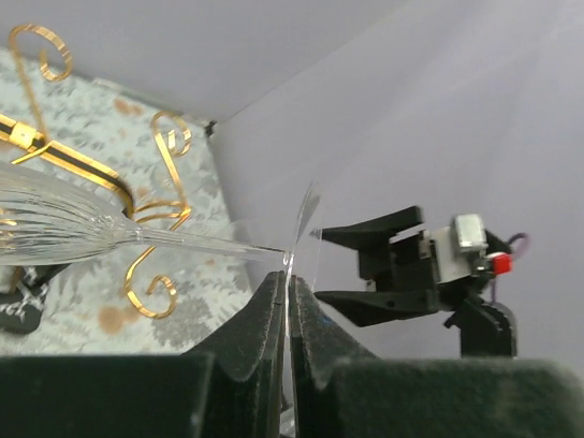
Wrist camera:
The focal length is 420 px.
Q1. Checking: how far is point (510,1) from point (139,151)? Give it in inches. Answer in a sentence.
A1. A string stretched from point (510,1) to point (139,151) would measure 30.0 inches.

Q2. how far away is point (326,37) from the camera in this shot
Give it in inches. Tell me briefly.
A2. Point (326,37) lies at roughly 37.0 inches from the camera.

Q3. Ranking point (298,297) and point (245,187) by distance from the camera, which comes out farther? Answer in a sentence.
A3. In terms of distance to the camera, between point (298,297) and point (245,187) the larger belongs to point (245,187).

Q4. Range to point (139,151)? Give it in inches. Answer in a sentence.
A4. Seen from the camera, point (139,151) lies at a depth of 33.8 inches.

